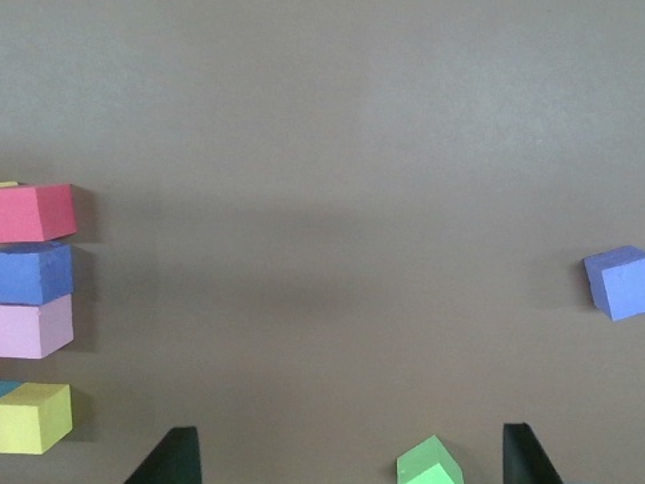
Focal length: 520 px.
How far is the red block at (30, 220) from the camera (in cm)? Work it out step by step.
True size ≈ 6.1 cm
Edges: (27, 185), (33, 241)
Size in pixels = √((33 - 27)² + (241 - 185)²) = 56 px
Depth = focal length × true size / size in pixels = 520 × 6.1 / 56 = 56.6 cm
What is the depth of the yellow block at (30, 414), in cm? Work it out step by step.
True size ≈ 8.6 cm
Edges: (30, 383), (30, 454)
Size in pixels = 454 - 383 = 71 px
Depth = focal length × true size / size in pixels = 520 × 8.6 / 71 = 63.0 cm
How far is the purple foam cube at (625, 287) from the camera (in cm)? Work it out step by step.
True size ≈ 7.9 cm
Edges: (616, 248), (633, 315)
Size in pixels = √((633 - 616)² + (315 - 248)²) = 69 px
Depth = focal length × true size / size in pixels = 520 × 7.9 / 69 = 59.5 cm
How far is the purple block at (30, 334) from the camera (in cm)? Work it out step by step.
True size ≈ 6.3 cm
Edges: (29, 306), (32, 358)
Size in pixels = √((32 - 29)² + (358 - 306)²) = 52 px
Depth = focal length × true size / size in pixels = 520 × 6.3 / 52 = 63.0 cm
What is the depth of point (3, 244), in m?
0.63
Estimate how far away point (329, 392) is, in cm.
65.1
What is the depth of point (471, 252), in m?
0.61
